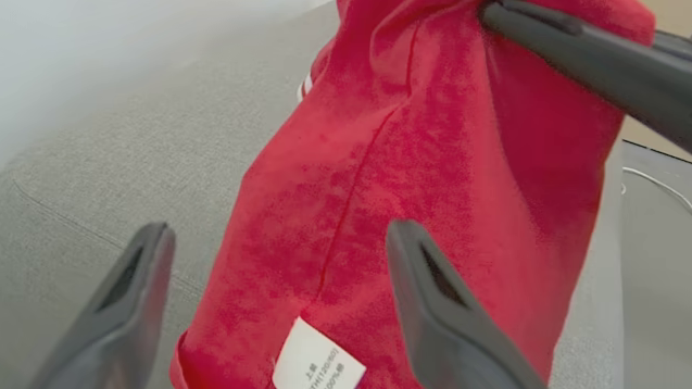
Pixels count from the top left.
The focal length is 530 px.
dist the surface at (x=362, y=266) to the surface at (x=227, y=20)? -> It comes to 102.2 cm.
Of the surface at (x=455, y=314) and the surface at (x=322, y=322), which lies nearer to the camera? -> I'd say the surface at (x=455, y=314).
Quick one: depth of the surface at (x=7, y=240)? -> Depth: 41.8 cm.
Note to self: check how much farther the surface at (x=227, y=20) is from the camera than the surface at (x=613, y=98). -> The surface at (x=227, y=20) is farther by 90.0 cm.
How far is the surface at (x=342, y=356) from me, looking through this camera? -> Its depth is about 16.9 cm.
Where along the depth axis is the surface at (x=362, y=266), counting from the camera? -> Around 17.4 cm.
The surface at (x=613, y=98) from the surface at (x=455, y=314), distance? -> Close to 13.1 cm.
